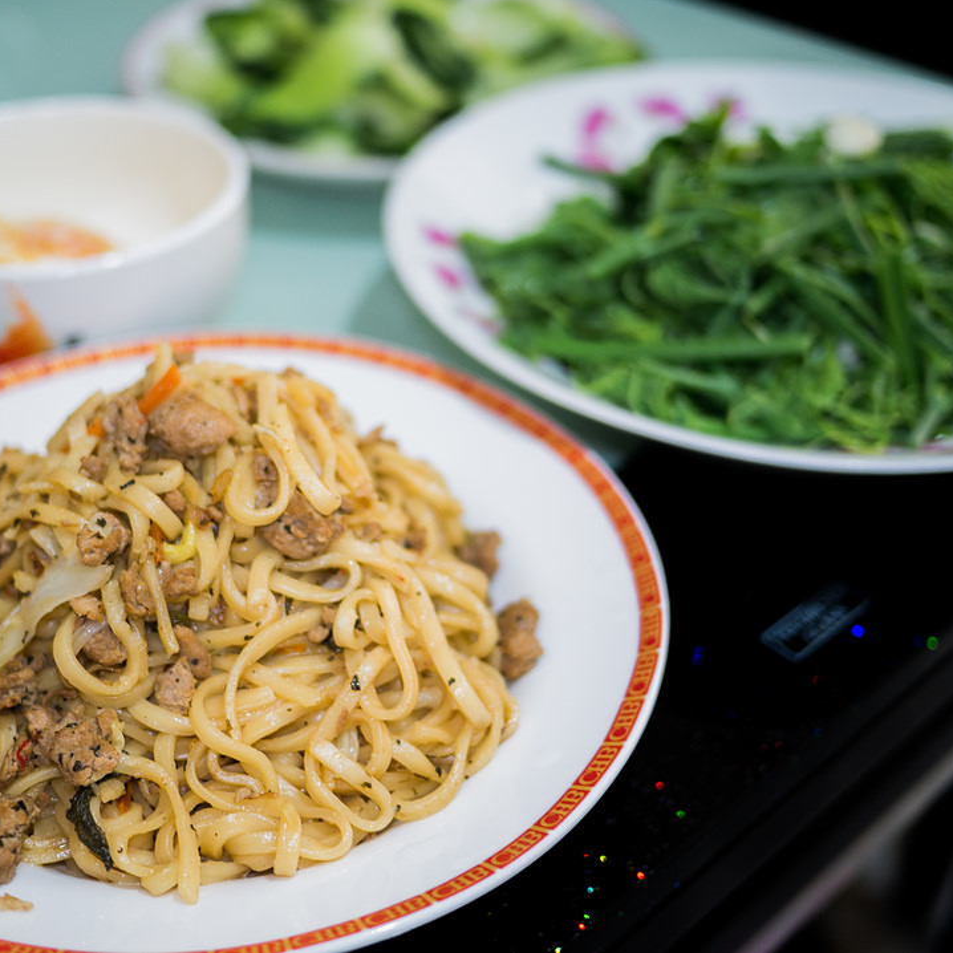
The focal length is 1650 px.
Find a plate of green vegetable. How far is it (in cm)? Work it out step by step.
Position in the image: (360, 57)
Opposite edges: (120, 78), (629, 33)
Size in the image = sqrt((629 - 120)**2 + (78 - 33)**2) = 511 px
Real size ~ 19.9 cm
Depth = focal length * real size / size in the image = 1650 * 19.9 / 511 = 64.3 cm
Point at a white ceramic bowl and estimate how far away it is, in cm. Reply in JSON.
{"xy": [69, 183], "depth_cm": 55.1}
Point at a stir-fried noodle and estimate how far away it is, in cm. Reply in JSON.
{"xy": [189, 639], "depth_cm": 39.6}
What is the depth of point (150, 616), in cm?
39.4
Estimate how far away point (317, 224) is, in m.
0.586
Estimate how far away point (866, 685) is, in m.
0.425
